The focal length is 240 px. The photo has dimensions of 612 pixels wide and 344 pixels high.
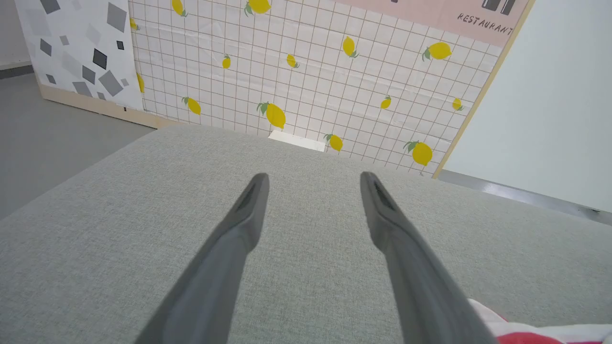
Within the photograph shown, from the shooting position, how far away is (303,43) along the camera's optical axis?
754 mm

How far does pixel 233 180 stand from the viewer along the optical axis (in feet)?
0.95

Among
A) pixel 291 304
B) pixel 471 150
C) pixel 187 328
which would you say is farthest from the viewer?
pixel 471 150

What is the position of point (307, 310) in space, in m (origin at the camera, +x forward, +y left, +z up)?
(0.174, -0.002, -0.112)

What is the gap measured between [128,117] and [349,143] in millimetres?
958

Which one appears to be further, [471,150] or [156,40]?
[471,150]

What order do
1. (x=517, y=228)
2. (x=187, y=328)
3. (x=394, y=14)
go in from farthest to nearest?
(x=394, y=14) → (x=517, y=228) → (x=187, y=328)

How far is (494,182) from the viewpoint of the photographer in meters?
1.09

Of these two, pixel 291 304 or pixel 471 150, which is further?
pixel 471 150

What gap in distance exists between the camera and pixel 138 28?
2.611 ft

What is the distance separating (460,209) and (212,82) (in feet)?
2.83

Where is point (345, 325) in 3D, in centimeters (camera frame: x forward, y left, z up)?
(17.0, -3.1, -12.1)

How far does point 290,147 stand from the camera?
409 mm

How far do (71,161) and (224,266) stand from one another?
1.04 metres

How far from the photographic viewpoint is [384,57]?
742 millimetres

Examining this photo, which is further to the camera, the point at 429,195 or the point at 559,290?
the point at 429,195

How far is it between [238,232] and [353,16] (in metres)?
0.80

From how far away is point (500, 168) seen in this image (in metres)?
1.05

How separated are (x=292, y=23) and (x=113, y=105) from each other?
0.85 meters

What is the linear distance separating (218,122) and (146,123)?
1.136 feet

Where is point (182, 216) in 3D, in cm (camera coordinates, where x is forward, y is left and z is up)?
(22.9, 12.1, -5.3)

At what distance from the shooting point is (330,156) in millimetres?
412

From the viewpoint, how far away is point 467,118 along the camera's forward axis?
31.16 inches
